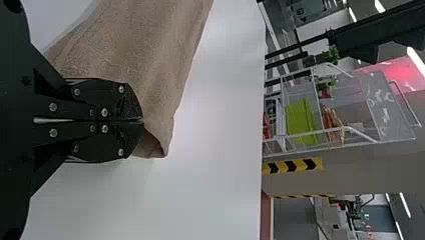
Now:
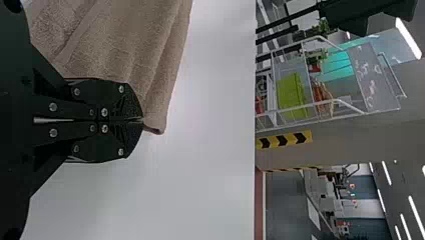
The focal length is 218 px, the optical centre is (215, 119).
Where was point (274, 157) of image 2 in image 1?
[282, 183]
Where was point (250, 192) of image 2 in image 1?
[254, 227]
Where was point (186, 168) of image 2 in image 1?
[188, 203]
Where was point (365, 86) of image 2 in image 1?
[377, 114]
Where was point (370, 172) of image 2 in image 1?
[386, 202]
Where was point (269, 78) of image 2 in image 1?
[278, 102]
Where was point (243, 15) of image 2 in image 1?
[252, 45]
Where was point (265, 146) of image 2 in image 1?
[273, 171]
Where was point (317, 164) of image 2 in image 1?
[328, 192]
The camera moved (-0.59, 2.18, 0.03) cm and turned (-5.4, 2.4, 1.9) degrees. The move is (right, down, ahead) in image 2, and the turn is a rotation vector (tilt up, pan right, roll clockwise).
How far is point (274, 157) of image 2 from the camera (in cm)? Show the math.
In image 1: (282, 183)
Lens distortion: small
Corrected for the turn = (282, 183) rotated by (5.4, -2.4, -1.9) degrees = (272, 159)
Disparity in x = 272 - 274 = -2 px, too small to triangulate
Estimated depth ~ 269.0 cm
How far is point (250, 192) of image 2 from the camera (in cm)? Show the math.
In image 1: (254, 227)
Lens distortion: small
Corrected for the turn = (254, 227) rotated by (5.4, -2.4, -1.9) degrees = (246, 201)
Disparity in y = 201 - 192 = 9 px, too small to triangulate
Estimated depth ~ 52.5 cm
